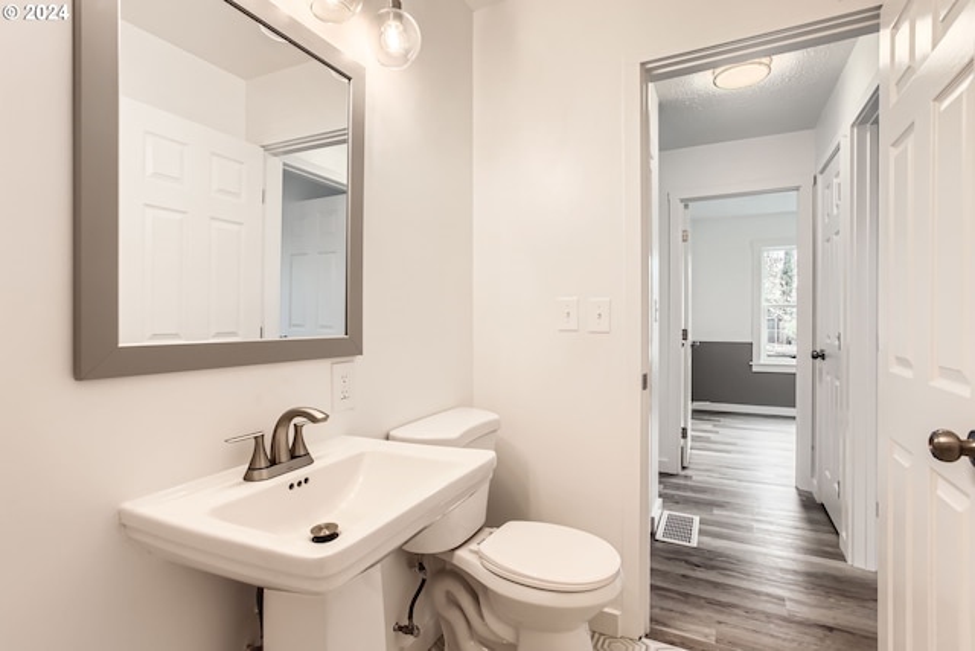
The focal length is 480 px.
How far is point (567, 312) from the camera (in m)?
1.817
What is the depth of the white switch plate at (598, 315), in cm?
176.1
